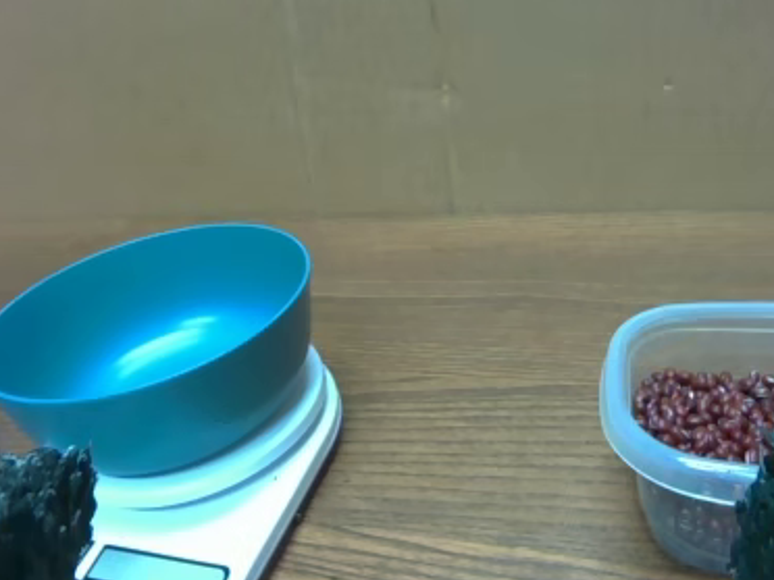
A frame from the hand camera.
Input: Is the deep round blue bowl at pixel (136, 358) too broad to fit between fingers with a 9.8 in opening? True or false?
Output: false
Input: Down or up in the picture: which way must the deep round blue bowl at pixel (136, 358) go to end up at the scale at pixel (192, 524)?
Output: down
